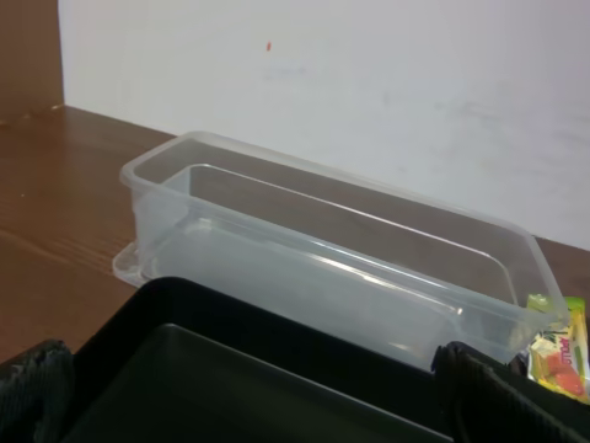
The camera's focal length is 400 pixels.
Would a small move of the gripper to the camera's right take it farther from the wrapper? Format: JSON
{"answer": "no"}
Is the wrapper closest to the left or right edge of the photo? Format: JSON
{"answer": "right"}
